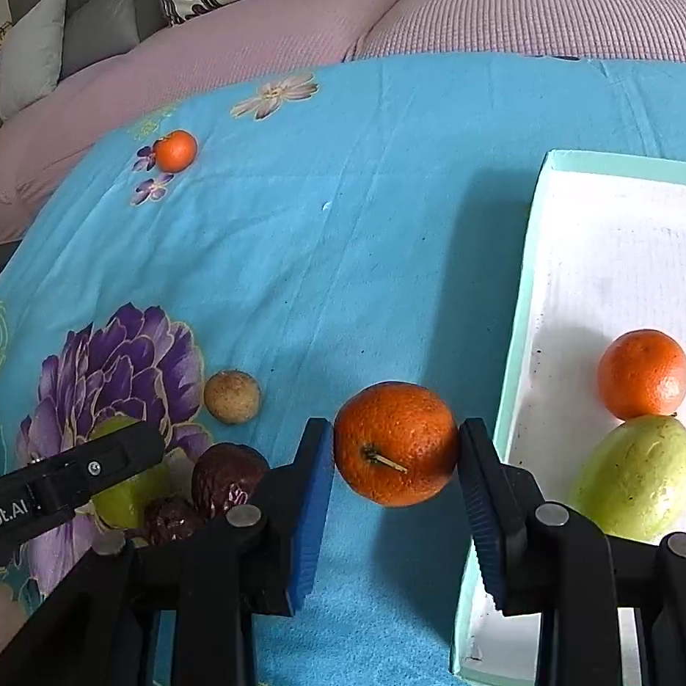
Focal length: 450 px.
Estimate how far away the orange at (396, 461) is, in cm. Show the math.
Actual size ≈ 3.4 cm
Opposite edges: (396, 381), (396, 506)
Apparent size = 506 - 381 = 125 px
Depth = focal length · actual size / apparent size = 450 · 3.4 / 125 = 12.2 cm
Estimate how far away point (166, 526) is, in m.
0.141
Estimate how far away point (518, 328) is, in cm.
16.5
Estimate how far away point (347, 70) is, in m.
0.376
